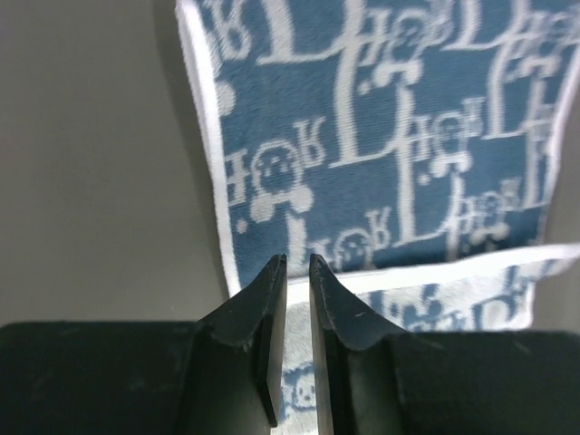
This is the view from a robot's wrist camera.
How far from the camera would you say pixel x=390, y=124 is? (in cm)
20.0
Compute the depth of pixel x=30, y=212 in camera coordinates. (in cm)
13.8
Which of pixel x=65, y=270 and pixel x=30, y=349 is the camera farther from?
pixel x=65, y=270
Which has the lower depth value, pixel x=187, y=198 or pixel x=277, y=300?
pixel x=277, y=300
